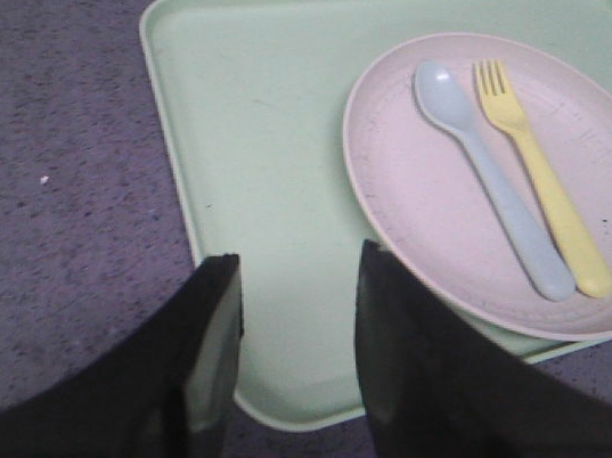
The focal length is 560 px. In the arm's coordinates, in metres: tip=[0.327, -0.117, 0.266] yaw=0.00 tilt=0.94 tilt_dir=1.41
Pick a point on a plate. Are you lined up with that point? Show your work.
Plate: at (417, 189)
Going straight down, the gripper lands at: (208, 421)
Gap right in the image ≈ 0.106 m
Gap up in the image ≈ 0.125 m
Image right, in the arm's axes = (cos(yaw), sin(yaw)) = (cos(0.00), sin(0.00)) = (1.000, 0.000)
Image up, in the arm's axes = (-sin(yaw), cos(yaw)) = (0.000, 1.000)
Move = gap right × image right + gap up × image up = 0.106 × (1.000, 0.000) + 0.125 × (0.000, 1.000) = (0.106, 0.125) m
New position = tip + move = (0.327, -0.117) + (0.106, 0.125) = (0.433, 0.008) m
Length of the move = √(0.106² + 0.125²) = 0.164 m
Lined up (within 0.02 m)? 0.164 ≥ 0.02, so no
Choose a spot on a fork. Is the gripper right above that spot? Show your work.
Fork: at (504, 111)
Going straight down, the gripper lands at: (208, 421)
Gap right in the image ≈ 0.170 m
Gap up in the image ≈ 0.190 m
Image right, in the arm's axes = (cos(yaw), sin(yaw)) = (cos(0.00), sin(0.00)) = (1.000, 0.000)
Image up, in the arm's axes = (-sin(yaw), cos(yaw)) = (0.000, 1.000)
Move = gap right × image right + gap up × image up = 0.170 × (1.000, 0.000) + 0.190 × (0.000, 1.000) = (0.170, 0.190) m
New position = tip + move = (0.327, -0.117) + (0.170, 0.190) = (0.497, 0.073) m
Length of the move = √(0.170² + 0.190²) = 0.255 m
Lined up (within 0.02 m)? 0.255 ≥ 0.02, so no
